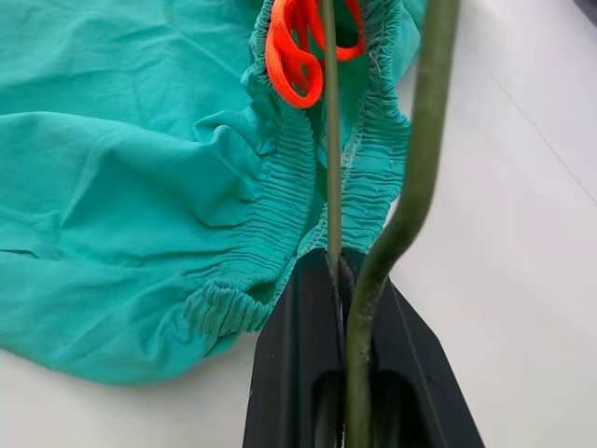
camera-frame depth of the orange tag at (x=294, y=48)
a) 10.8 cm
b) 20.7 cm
a) 10.8 cm
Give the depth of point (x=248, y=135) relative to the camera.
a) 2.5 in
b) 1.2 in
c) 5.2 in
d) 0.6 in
c) 5.2 in
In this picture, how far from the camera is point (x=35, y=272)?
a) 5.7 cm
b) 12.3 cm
b) 12.3 cm
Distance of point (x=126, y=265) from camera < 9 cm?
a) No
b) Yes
a) No
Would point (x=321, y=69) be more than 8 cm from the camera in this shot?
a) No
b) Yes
b) Yes
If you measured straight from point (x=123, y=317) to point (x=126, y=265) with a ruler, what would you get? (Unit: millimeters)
21 mm
